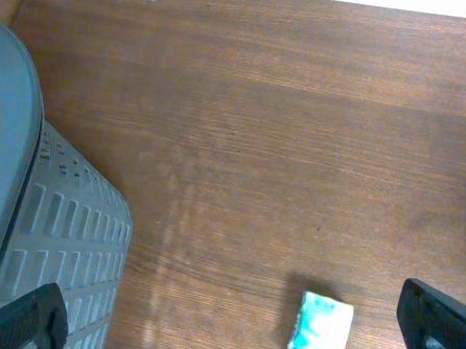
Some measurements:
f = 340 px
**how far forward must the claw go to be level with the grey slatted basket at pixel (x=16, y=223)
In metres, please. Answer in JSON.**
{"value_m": 0.058}

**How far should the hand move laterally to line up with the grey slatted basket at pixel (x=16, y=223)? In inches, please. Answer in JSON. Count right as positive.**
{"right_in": -3.9}

